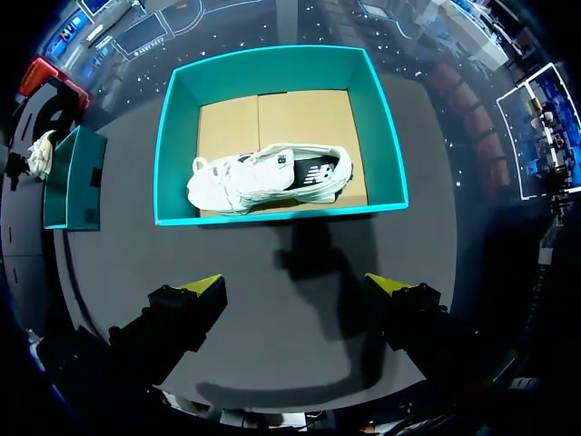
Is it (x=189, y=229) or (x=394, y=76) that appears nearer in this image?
(x=189, y=229)

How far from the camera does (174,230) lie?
0.367m

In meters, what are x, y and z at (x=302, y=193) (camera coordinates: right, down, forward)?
(0.012, -0.023, 0.282)

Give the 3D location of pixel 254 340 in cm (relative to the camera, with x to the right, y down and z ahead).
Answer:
(-9.0, 29.3, 35.4)

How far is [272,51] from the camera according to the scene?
25.7 cm

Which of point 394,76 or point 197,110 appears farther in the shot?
point 394,76

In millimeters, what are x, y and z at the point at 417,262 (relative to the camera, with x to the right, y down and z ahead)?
(285, 123, 372)

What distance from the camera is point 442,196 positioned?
0.384 m

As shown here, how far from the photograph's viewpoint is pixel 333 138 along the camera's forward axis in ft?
1.241

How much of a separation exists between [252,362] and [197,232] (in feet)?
1.108

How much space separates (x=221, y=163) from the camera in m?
0.297

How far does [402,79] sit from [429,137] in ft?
0.644

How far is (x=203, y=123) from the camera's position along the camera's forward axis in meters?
0.374

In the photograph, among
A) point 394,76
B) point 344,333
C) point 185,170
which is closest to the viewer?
point 185,170

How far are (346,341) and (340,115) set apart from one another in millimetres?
510

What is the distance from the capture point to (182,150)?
1.027 feet

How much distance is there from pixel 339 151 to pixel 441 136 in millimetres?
402

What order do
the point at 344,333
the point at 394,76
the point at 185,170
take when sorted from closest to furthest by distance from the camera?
the point at 185,170, the point at 344,333, the point at 394,76

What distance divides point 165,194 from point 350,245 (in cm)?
35.1

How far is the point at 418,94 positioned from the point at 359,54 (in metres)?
0.281

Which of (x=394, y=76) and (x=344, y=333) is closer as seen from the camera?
(x=344, y=333)

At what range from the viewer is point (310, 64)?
0.298 metres

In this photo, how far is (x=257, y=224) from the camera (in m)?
0.372
